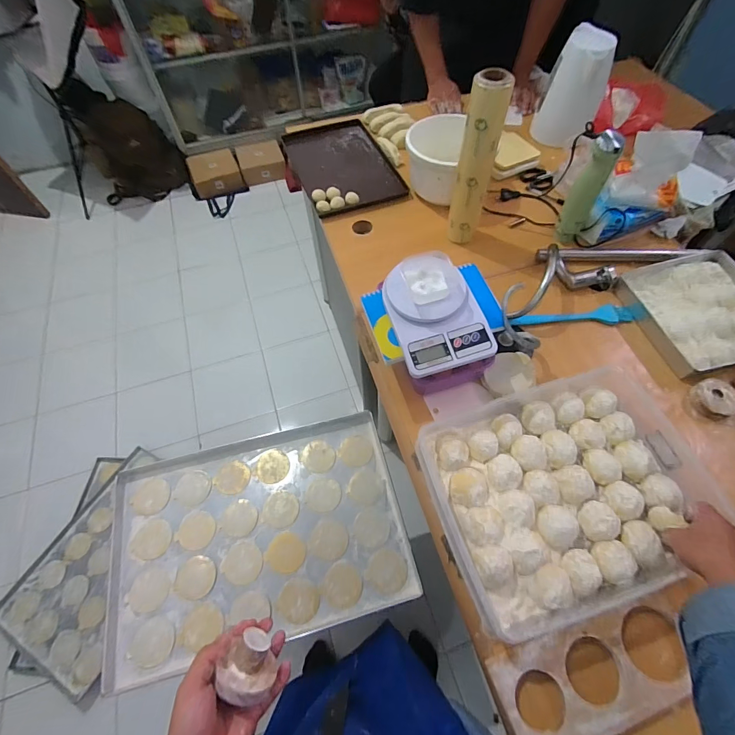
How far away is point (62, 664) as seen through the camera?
1.04m

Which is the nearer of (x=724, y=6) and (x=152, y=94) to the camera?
(x=724, y=6)

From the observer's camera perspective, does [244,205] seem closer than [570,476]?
No

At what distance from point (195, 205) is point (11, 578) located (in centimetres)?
182.4

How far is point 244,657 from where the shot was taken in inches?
14.41

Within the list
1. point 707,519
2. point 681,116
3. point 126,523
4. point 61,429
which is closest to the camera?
point 707,519

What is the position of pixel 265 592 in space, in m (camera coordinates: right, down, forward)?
(-0.205, 0.451, 0.746)

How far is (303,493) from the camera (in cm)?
84.5

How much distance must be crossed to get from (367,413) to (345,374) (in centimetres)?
62.5

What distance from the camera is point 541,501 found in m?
0.54

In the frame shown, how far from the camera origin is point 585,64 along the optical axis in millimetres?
856

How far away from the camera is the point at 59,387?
155.3 centimetres

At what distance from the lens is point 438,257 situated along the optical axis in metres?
0.58

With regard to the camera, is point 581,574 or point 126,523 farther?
point 126,523

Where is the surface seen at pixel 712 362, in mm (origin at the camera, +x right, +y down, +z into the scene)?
(585, -8, 629)

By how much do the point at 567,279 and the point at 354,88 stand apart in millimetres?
2214

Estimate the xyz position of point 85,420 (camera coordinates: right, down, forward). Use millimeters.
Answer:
(-1103, 209, 1453)

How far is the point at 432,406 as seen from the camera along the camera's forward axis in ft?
2.14

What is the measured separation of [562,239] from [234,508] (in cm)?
93.9

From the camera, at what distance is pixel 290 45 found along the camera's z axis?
198.4cm

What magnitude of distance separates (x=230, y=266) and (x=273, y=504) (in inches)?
56.88

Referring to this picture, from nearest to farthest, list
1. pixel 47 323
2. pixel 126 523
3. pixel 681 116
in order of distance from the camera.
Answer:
pixel 126 523
pixel 681 116
pixel 47 323

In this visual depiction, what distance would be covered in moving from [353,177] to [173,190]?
1717 mm
